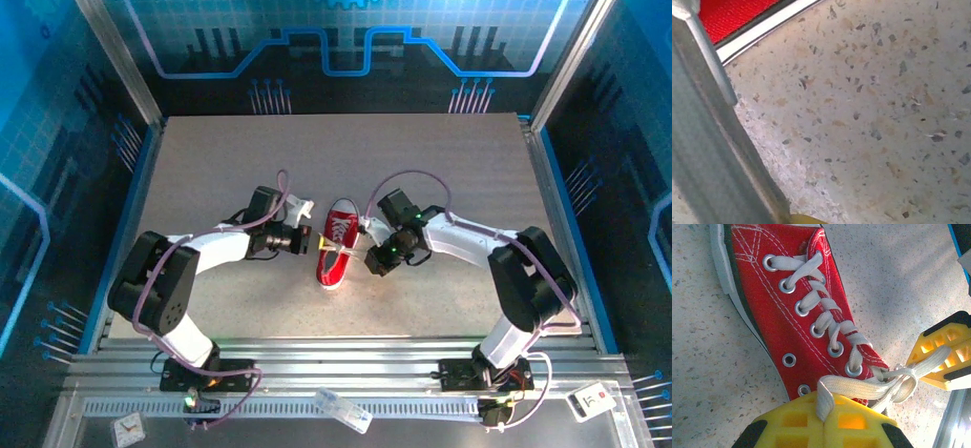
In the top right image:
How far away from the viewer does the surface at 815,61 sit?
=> Roughly 4.8 inches.
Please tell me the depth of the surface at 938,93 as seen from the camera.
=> 4.5 inches, roughly.
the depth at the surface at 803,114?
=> It's about 5.0 inches away.
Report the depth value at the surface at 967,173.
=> Roughly 4.5 inches from the viewpoint.
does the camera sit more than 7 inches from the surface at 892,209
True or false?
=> False.
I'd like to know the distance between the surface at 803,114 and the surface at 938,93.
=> Just about 1.7 inches.
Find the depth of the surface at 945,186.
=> About 4.6 inches from the camera.
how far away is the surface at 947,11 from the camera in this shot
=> The camera is 4.3 inches from the surface at 947,11.
